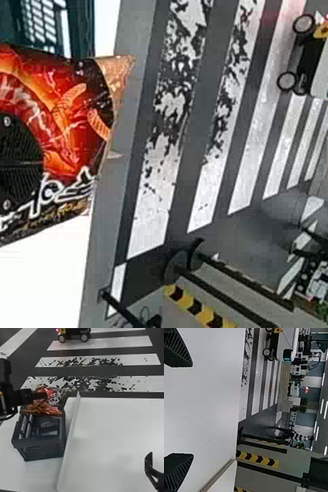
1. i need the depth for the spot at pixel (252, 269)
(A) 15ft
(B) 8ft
A
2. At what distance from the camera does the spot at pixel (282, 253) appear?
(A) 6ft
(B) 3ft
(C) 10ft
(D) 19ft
D
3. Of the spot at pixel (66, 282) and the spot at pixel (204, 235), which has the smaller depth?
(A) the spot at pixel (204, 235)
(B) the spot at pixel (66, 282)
B
